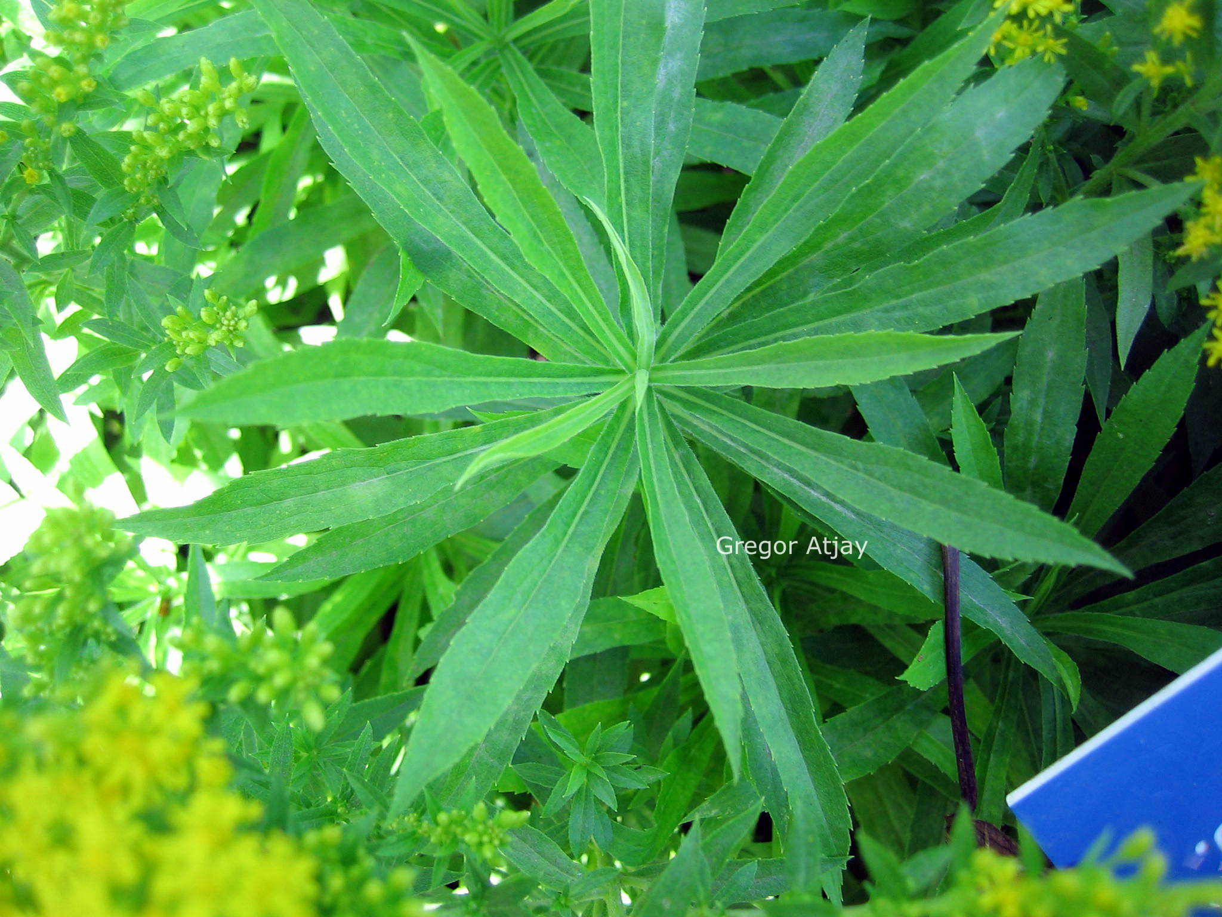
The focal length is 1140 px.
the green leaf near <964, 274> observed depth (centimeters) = 25
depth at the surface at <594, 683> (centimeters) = 36
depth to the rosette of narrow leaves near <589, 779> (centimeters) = 28
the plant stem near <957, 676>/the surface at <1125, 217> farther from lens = plant stem near <957, 676>
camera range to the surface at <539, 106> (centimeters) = 34
